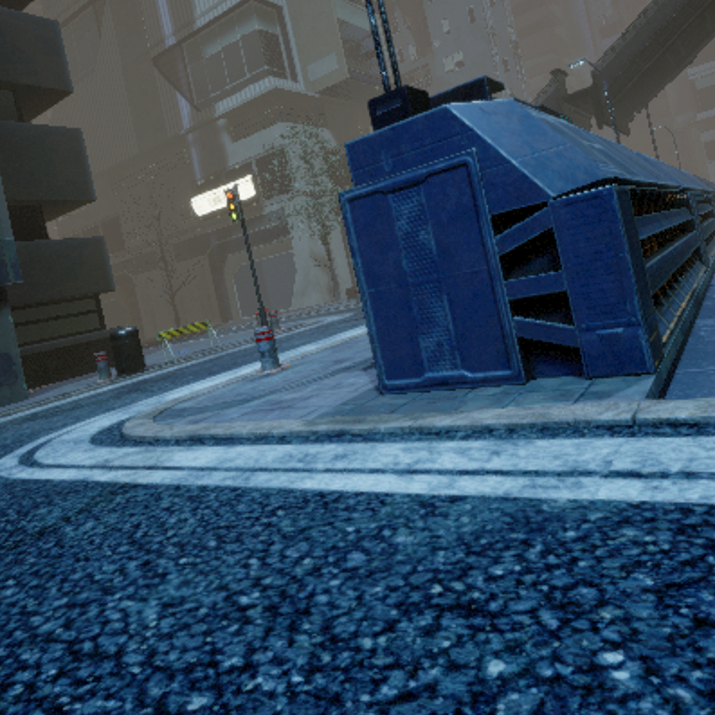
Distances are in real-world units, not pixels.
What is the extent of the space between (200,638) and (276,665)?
0.33 m

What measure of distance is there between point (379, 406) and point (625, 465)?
217 centimetres

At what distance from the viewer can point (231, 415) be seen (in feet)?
17.3

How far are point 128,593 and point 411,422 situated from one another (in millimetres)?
1828

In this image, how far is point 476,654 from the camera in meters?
1.50

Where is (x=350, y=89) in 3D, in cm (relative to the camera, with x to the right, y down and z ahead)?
(-41, -1595, 3214)

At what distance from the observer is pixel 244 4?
29.8m

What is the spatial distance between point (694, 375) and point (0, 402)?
1110 cm

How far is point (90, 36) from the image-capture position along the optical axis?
37.9 m

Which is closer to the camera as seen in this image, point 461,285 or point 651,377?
point 651,377

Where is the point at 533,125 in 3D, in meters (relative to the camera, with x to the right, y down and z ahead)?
(1.26, -1.66, 3.87)

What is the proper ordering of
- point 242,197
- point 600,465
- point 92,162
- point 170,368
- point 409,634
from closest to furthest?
1. point 409,634
2. point 600,465
3. point 170,368
4. point 242,197
5. point 92,162

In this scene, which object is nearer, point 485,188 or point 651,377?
point 651,377

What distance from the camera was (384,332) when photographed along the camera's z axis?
4.50 meters

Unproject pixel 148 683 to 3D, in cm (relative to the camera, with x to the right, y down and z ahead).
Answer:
(-56, 85, 170)

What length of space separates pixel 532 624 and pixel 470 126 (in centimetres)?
313

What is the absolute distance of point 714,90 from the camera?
6980cm

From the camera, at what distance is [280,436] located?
13.6 ft

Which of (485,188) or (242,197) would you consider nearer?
(485,188)

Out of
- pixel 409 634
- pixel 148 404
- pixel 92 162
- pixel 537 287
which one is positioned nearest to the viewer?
pixel 409 634

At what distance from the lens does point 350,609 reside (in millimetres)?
1816

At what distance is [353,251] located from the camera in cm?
448

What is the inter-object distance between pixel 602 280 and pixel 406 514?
2.06 m
